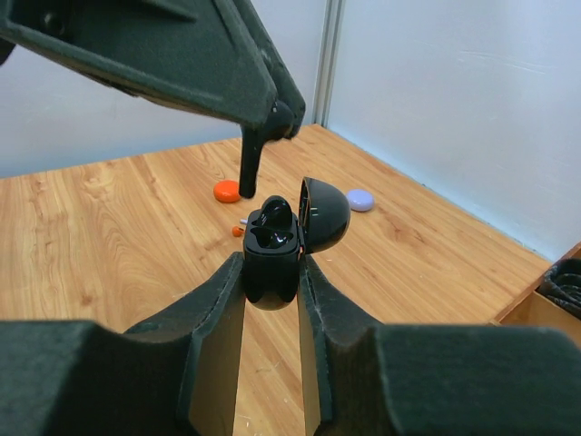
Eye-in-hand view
**Estimate the camera's range to the spot at pixel (202, 54). In m, please. Reply in plain English.**
The spot at pixel (202, 54) has a depth from the camera of 0.099 meters.

**Could you estimate how far the spot at pixel (328, 219) is from the camera, in m? Reply in plain English.**
In this image, the depth of the spot at pixel (328, 219) is roughly 0.121 meters.

**Depth of the spot at pixel (254, 240) from the viewer, in m? Reply in plain English.**
The distance between the lens and the spot at pixel (254, 240) is 0.124 meters.

**how far past the spot at pixel (45, 129) is the spot at pixel (328, 112), depth-wise
In m, please. Reply in plain English.**
Along the viewing axis, the spot at pixel (328, 112) lies beyond the spot at pixel (45, 129) by 0.293 meters.

